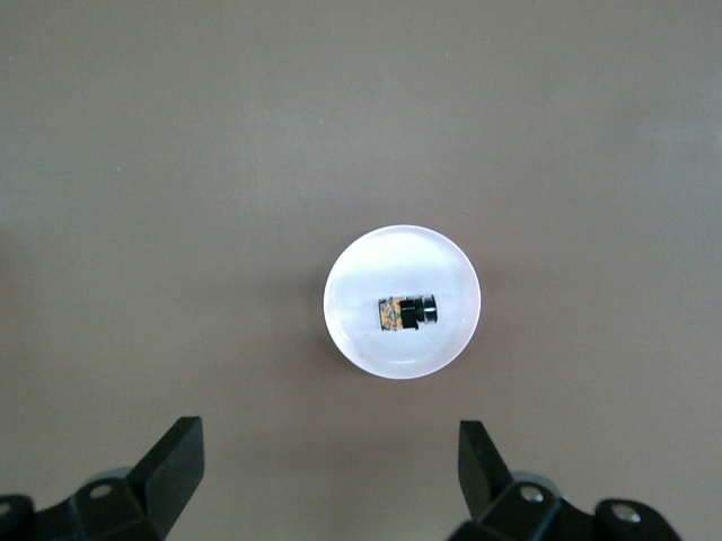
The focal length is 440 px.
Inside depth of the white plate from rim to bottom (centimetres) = 1.4 cm
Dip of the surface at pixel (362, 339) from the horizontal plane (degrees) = 6°
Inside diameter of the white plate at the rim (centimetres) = 17.3 cm
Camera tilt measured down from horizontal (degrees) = 82°
